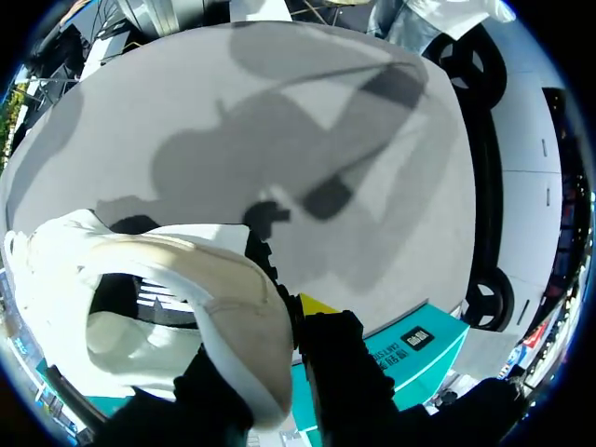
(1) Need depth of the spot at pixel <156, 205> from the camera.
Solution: 21.1 cm
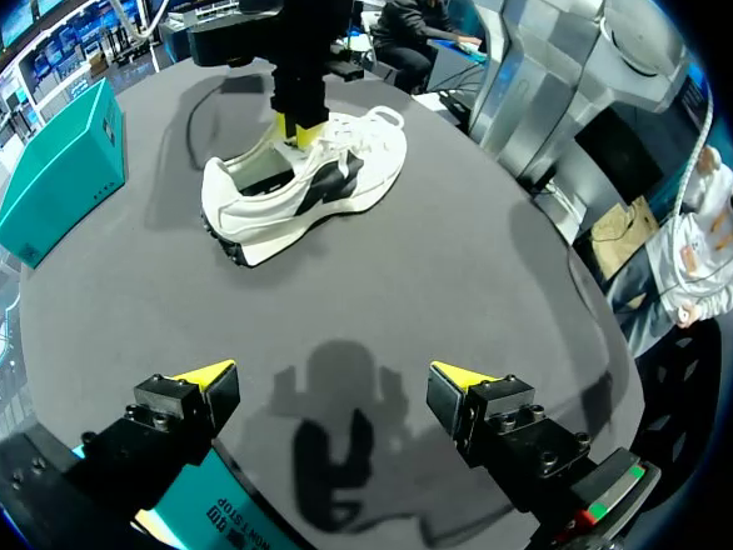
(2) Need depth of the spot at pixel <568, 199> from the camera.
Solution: 81.3 cm
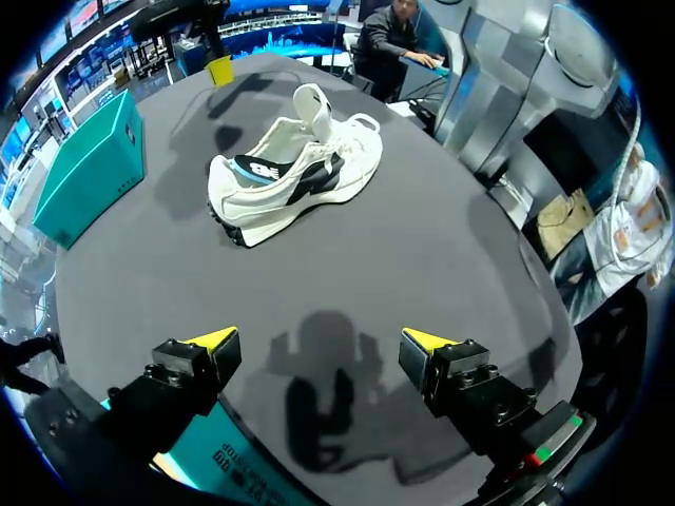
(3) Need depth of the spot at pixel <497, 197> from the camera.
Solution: 69.9 cm
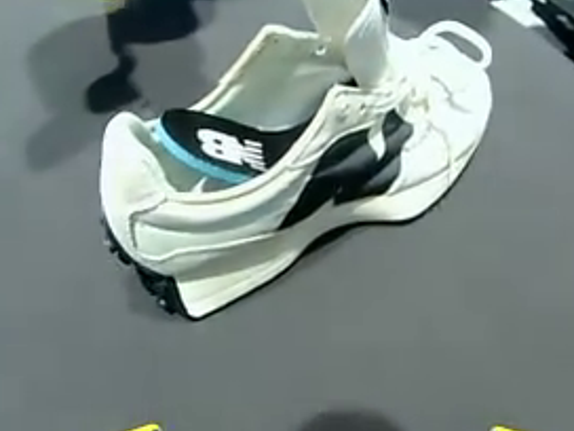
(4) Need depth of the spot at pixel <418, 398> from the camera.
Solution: 23.3 cm
